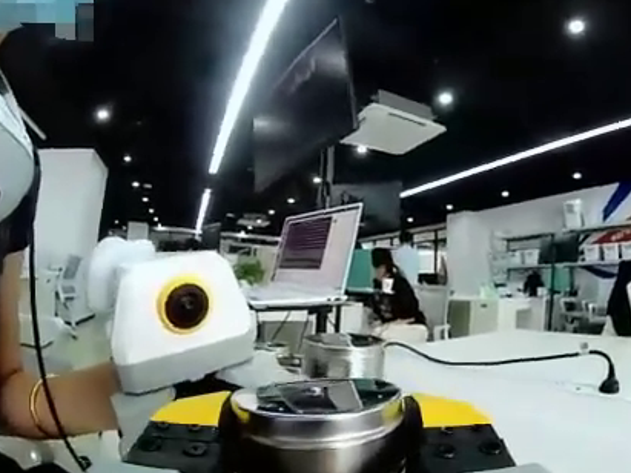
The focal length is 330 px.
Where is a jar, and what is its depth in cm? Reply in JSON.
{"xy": [344, 357], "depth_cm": 18.6}
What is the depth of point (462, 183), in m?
5.18
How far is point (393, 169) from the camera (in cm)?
496.9
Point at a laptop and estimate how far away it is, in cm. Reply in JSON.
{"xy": [309, 244], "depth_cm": 95.6}
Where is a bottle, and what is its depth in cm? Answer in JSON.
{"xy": [317, 436], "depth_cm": 8.0}
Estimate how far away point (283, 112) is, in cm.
97.4
